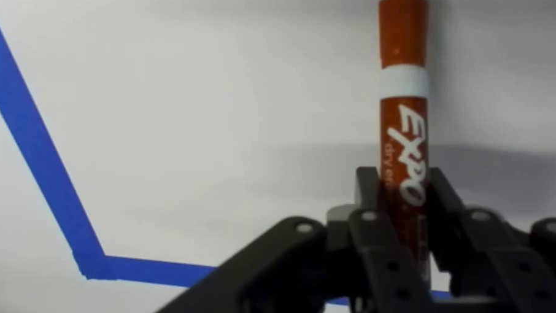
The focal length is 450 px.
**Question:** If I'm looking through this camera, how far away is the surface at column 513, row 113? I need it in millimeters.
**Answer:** 175 mm

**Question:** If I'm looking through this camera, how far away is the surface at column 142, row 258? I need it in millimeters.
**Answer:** 298 mm

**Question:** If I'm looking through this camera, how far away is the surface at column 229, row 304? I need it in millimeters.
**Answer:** 93 mm

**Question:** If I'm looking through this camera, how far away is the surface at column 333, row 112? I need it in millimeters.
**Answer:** 196 mm

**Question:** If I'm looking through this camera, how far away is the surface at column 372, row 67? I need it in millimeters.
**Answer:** 178 mm

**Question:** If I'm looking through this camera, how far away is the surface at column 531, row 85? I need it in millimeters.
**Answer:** 167 mm

